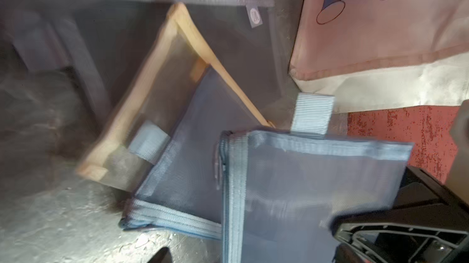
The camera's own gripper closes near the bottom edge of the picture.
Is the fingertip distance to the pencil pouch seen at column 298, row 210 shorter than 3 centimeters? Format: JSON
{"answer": false}
